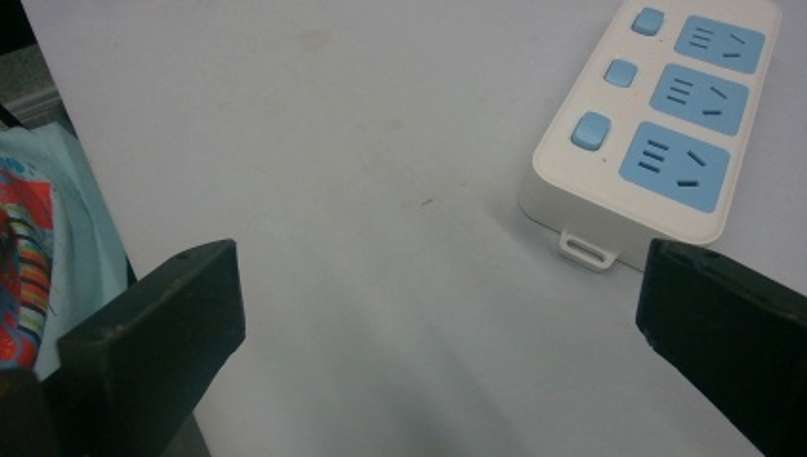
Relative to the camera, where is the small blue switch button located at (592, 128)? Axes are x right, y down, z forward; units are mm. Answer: (75, -39, 164)
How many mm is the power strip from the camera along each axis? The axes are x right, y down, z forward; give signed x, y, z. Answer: (84, -16, 152)
